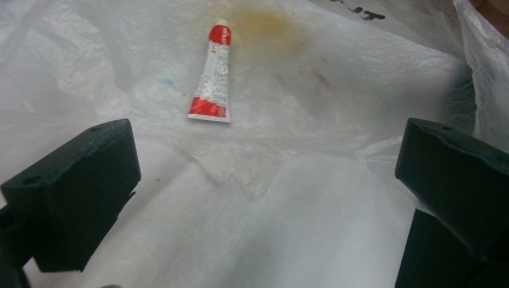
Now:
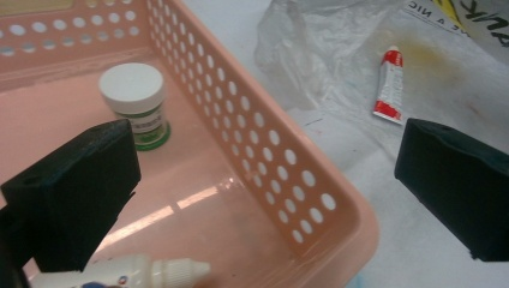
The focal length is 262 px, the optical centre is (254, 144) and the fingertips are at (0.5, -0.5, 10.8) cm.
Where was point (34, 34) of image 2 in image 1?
out of view
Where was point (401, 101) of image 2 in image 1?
[225, 90]
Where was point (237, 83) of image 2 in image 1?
out of view
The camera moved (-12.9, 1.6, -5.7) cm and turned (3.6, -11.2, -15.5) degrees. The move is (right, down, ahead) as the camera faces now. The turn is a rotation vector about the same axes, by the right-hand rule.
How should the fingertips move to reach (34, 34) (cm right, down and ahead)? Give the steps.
Same point in image 1: out of view, so can't triangulate
Estimated depth ~ 22.2 cm
Right of the camera ~ -18.9 cm
Down from the camera ~ -9.5 cm
From the fingertips = (right, down, depth) - fingertips = (-18.9, -9.5, 22.2) - (0.5, -0.5, 10.8) = (-19.4, -9.0, 11.4) cm
Between the fingers? no
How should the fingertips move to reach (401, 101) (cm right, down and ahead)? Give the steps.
Same point in image 1: (225, 90)
Lens distortion: small
Corrected for the turn = (225, 90) rotated by (-3.6, 11.2, 15.5) degrees = (289, 108)
Parallax in x = 289 - 401 = -112 px
Pixels from centre = 289 - 254 = 35 px
Depth = (focal length * move right - pixels from centre * move ahead) / parallax = (262 * (-12.9) - 35 * (-5.7)) / (-112) = (-3379.8 - (-199.5)) / (-112) = -3180.3 / (-112) = 28.4 cm
Right of the camera ~ 16.1 cm
Down from the camera ~ -4.7 cm
From the fingertips = (right, down, depth) - fingertips = (16.1, -4.7, 28.4) - (0.5, -0.5, 10.8) = (15.6, -4.2, 17.6) cm
Between the fingers? no
